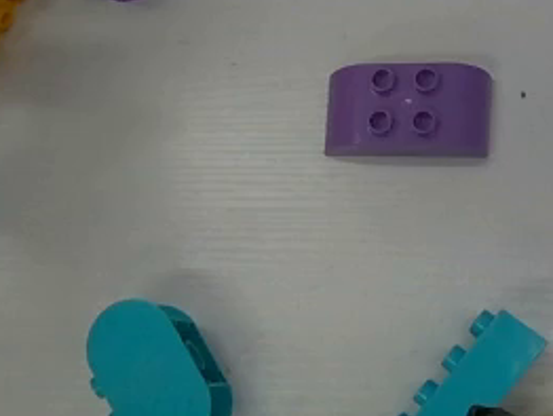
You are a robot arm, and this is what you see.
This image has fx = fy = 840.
The range from the camera to the teal oval brick at (155,376) is 30.8 cm.
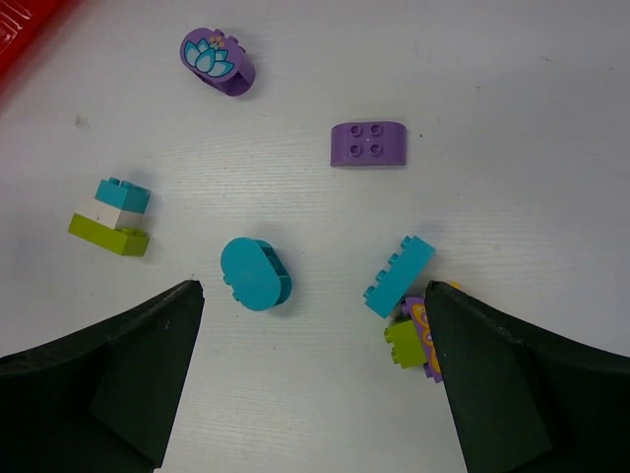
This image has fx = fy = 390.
The range from the camera to the teal brick at (400,276) is 28.4 cm.
